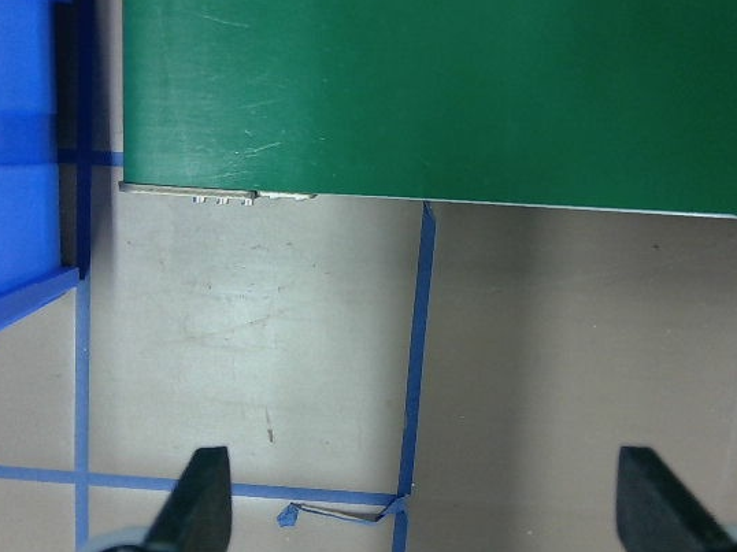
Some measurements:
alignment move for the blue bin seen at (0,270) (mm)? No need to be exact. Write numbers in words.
two hundred thirty-four millimetres left and eleven millimetres up
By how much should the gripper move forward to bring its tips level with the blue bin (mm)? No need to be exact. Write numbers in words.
two hundred seven millimetres
